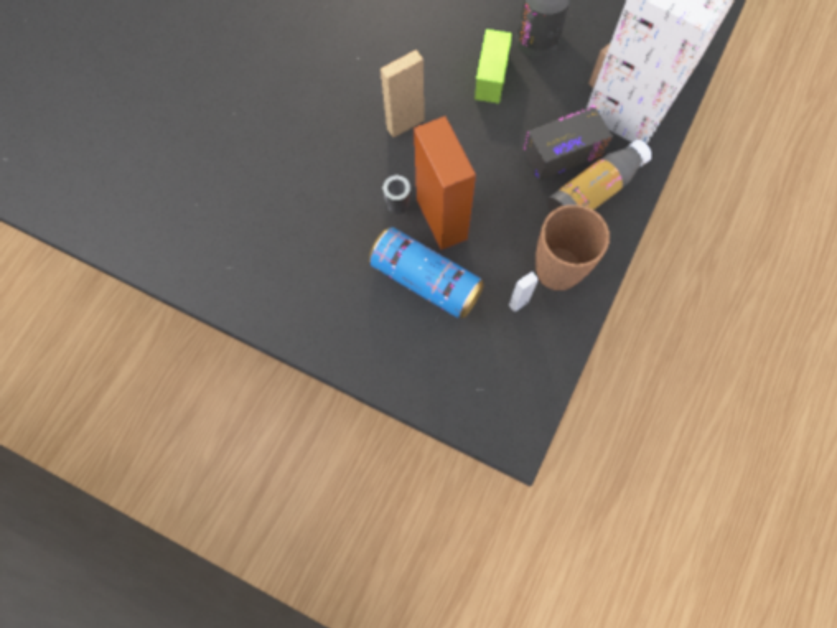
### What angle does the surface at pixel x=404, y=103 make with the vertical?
About 0 degrees

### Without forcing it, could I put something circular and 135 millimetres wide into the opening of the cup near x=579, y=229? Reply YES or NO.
NO

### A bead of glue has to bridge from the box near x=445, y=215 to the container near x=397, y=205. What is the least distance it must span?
About 8 millimetres

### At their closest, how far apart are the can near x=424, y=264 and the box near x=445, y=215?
About 17 millimetres

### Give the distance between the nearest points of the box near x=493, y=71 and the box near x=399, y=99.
About 75 millimetres

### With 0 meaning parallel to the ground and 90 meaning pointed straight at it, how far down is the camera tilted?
About 73 degrees

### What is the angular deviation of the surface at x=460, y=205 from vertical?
About 0 degrees

